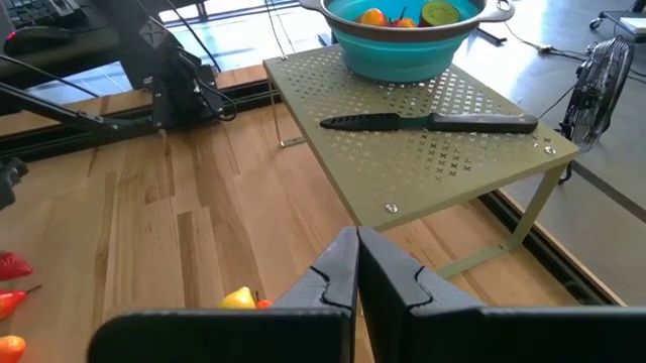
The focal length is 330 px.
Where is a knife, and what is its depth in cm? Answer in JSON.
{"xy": [478, 122], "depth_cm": 32.7}
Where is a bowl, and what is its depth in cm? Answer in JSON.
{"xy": [394, 54], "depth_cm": 34.6}
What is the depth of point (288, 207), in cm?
46.5
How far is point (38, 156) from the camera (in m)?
0.55
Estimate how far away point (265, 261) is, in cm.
40.3
